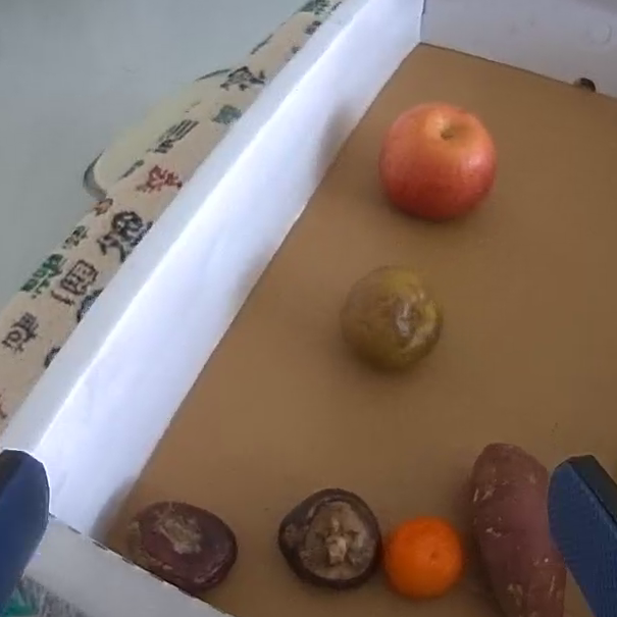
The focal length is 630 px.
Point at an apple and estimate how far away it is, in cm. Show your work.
Pixel: (434, 151)
Opposite edges: (379, 162), (496, 162)
Span in pixels = 496 − 379 = 117 px
Actual span ≈ 6.5 cm
Distance from the camera = focal length × actual span ÷ span in pixels = 630 × 6.5 ÷ 117 = 35.0 cm
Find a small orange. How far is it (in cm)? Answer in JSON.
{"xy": [423, 557], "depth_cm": 22.3}
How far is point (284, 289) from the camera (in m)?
0.34
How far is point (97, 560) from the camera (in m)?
0.16
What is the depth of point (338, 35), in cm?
32.2
